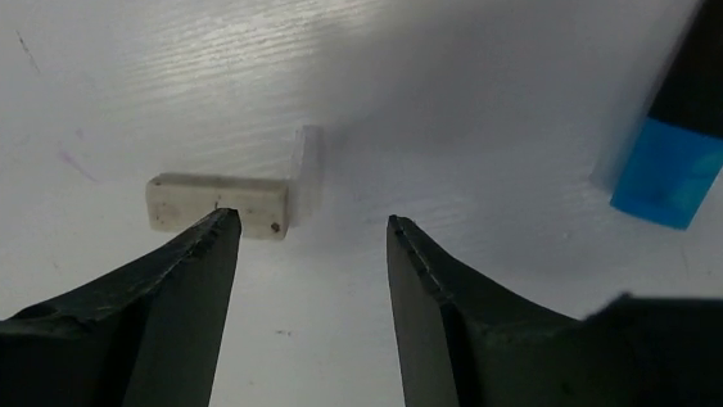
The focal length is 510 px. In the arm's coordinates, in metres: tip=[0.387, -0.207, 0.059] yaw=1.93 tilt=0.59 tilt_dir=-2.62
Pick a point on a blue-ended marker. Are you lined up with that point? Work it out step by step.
Blue-ended marker: at (690, 112)
Where the gripper would land: (328, 177)
Offset right in the picture: about 0.113 m
Offset up in the picture: about 0.031 m
Picture right, in the arm's axes = (cos(yaw), sin(yaw)) = (cos(1.93), sin(1.93)) = (-0.352, 0.936)
Picture up, in the arm's axes = (-sin(yaw), cos(yaw)) = (-0.936, -0.352)
Move = offset right * picture right + offset up * picture up = 0.113 * (-0.352, 0.936) + 0.031 * (-0.936, -0.352) = (-0.069, 0.095) m
Target = tip + move = (0.387, -0.207) + (-0.069, 0.095) = (0.318, -0.112) m
Length of the move = sqrt((-0.069)^2 + 0.095^2) = 0.117 m
Lined up (within 0.02 m)? 0.117 >= 0.02, so no
